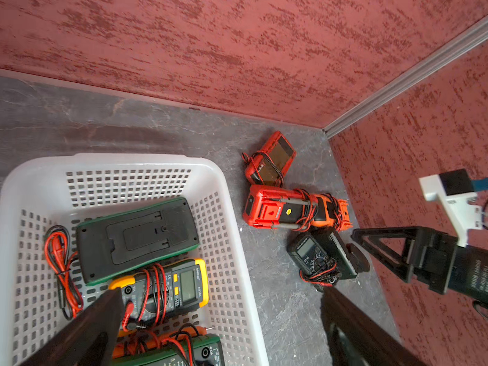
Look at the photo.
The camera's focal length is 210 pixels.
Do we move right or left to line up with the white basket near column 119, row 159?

Left, that's it.

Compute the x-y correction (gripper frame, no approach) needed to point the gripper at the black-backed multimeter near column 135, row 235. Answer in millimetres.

You'd move 125 millimetres to the left and 114 millimetres down.

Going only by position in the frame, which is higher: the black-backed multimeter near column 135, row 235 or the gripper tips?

In the frame, the black-backed multimeter near column 135, row 235 appears higher than the gripper tips.

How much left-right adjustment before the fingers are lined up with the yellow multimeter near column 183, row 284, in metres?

Should be 0.06 metres to the left.

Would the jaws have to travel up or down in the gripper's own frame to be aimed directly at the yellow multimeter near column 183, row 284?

In the gripper's own frame, pointing straight at the yellow multimeter near column 183, row 284 requires the gripper to move down.

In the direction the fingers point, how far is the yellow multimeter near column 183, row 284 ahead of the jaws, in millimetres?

148 millimetres ahead.

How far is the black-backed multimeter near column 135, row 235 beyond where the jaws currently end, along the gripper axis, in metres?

Something like 0.17 metres.

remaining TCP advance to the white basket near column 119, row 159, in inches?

7 inches.

